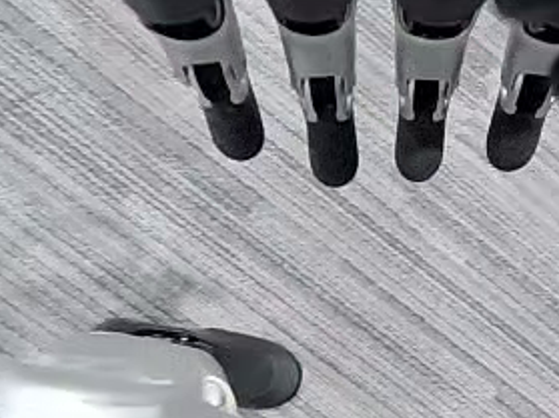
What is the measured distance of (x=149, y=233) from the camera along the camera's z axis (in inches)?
23.48

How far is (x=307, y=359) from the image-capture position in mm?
584

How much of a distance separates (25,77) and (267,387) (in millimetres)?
355

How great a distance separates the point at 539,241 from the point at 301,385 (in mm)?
282

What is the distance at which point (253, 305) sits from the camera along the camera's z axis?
59.0cm

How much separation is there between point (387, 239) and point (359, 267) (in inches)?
1.56

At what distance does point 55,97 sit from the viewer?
0.615 meters

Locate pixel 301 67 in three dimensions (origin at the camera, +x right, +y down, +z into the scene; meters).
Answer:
(0.006, -0.034, 0.155)

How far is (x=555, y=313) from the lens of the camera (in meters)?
0.603

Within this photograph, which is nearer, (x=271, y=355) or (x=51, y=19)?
(x=271, y=355)

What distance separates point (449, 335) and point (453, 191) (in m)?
0.145

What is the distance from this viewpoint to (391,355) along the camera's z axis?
1.931 ft

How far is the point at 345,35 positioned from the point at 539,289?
0.539 metres

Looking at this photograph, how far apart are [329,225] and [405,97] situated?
17.27 inches

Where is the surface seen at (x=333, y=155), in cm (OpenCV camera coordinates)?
(1.7, -1.7, 19.6)

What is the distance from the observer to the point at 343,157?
0.648 feet

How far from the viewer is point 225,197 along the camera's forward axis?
0.604m

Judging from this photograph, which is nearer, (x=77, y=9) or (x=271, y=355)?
(x=271, y=355)

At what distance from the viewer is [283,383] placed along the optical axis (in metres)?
0.562

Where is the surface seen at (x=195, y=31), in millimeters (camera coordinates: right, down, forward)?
(-17, -37, 139)

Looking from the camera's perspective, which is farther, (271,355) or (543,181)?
(543,181)
